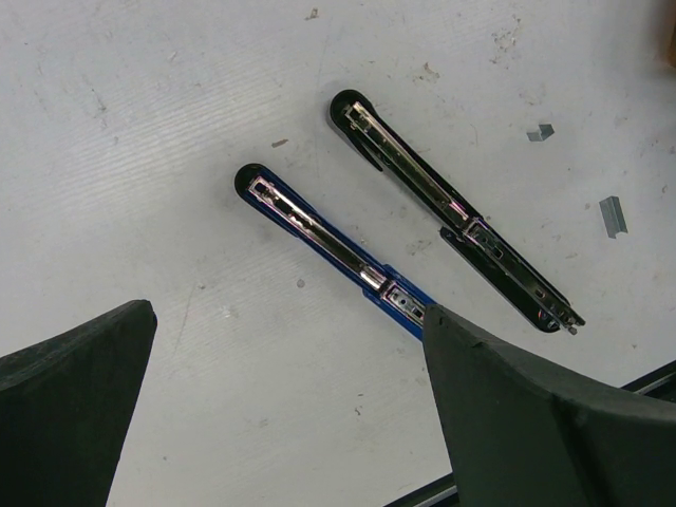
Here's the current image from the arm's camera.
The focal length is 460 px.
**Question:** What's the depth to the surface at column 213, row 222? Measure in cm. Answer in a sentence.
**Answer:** It's about 33.9cm away.

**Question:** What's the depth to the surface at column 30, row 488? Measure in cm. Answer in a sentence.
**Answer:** It's about 7.8cm away.

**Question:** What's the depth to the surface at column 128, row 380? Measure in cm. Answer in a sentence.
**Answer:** It's about 12.3cm away.

